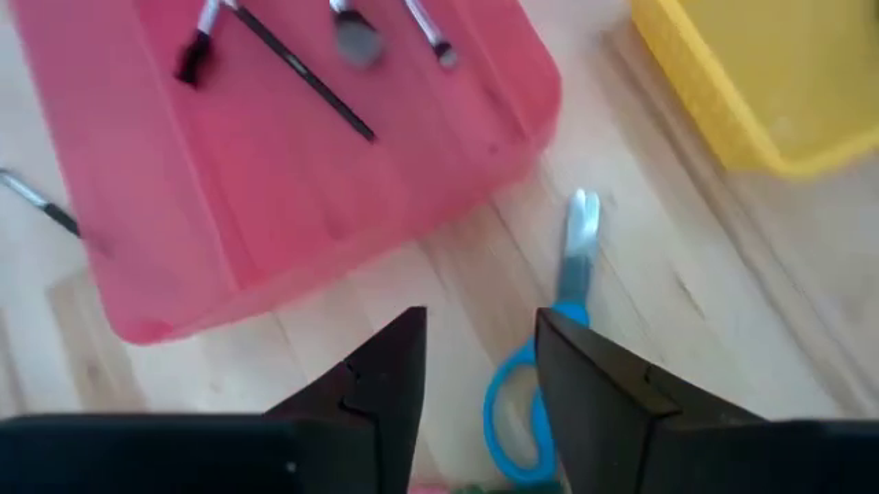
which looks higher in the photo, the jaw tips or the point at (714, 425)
The jaw tips.
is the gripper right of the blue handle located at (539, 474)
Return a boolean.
False
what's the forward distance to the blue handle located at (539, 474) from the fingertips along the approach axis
4.7 centimetres.
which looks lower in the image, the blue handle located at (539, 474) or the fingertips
The blue handle located at (539, 474).
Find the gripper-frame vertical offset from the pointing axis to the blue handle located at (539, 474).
9.9 centimetres down.
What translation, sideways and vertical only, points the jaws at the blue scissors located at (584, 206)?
5.3 centimetres right, then 0.4 centimetres up.
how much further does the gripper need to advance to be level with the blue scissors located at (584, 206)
9.4 centimetres.
